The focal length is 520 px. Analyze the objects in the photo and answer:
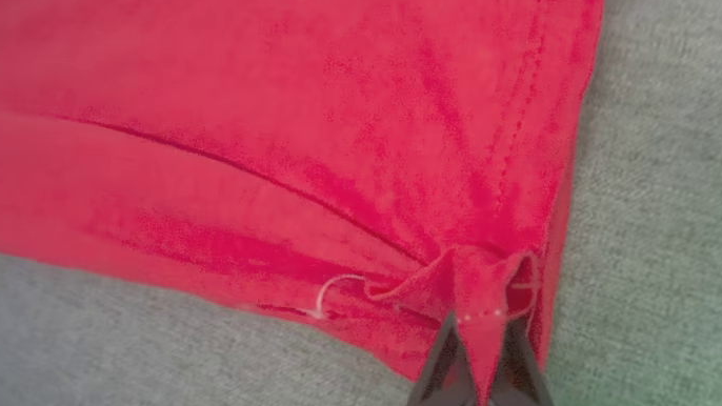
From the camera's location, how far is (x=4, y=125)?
0.17 m

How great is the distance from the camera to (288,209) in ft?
0.38

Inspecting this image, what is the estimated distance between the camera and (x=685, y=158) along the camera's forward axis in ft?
0.29

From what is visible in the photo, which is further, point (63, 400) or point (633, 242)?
point (63, 400)

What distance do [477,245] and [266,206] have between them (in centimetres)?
4.8

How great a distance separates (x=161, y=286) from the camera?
0.13 metres

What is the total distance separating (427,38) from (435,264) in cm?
5.1

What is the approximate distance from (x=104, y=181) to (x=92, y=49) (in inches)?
1.67

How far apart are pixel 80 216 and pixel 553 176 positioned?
11.9 centimetres

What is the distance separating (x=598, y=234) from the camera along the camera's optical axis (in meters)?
0.09

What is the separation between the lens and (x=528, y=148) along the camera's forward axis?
0.325 ft

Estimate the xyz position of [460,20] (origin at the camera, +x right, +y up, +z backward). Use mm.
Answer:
(22, 40, -113)

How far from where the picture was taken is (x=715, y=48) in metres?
0.09

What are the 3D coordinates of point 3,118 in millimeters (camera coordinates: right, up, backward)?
(-98, 23, -168)

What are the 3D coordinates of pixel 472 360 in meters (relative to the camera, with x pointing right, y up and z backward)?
(0.017, -0.025, -0.078)

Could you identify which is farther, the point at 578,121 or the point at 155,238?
the point at 155,238

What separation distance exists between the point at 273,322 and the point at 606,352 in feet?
0.23

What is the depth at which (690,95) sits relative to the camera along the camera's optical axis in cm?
9.1

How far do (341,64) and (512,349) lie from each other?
7.6cm

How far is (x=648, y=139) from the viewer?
0.09m
